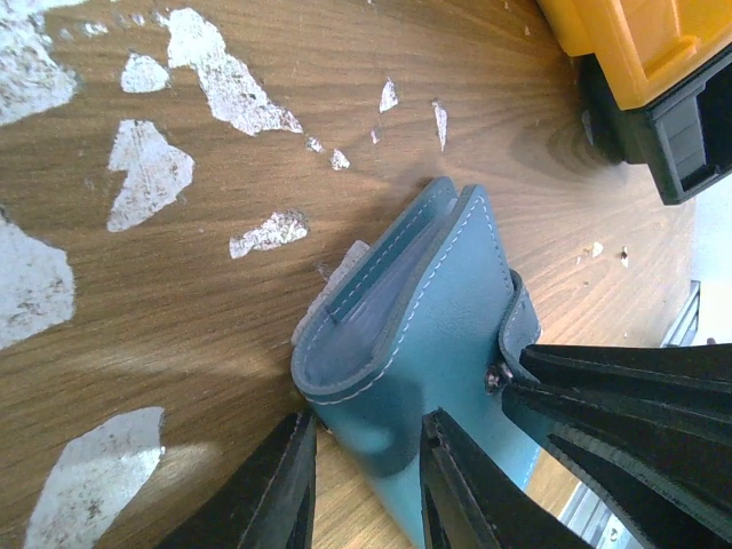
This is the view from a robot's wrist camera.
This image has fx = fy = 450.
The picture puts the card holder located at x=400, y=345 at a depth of 8.7 cm.
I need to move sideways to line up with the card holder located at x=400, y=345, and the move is 0.6 cm to the right.
